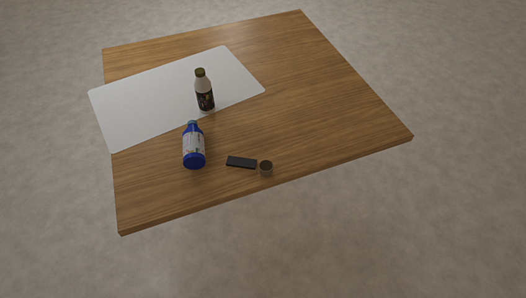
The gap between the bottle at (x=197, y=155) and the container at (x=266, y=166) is 14.5cm.
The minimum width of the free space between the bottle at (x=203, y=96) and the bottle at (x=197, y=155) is 6.3cm.
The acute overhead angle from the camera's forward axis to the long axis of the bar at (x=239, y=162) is 79°.
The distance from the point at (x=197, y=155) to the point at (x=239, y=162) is 11.7cm.
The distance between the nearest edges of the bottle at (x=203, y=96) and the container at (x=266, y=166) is 26.6cm.
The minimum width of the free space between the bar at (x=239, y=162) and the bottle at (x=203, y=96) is 18.8cm.
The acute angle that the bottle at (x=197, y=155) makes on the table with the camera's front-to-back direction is 10°.
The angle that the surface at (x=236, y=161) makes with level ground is 1°.
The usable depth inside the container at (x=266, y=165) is 2.5cm.
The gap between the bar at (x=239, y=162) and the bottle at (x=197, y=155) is 5.5cm.
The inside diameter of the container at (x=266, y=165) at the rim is 3.6cm.
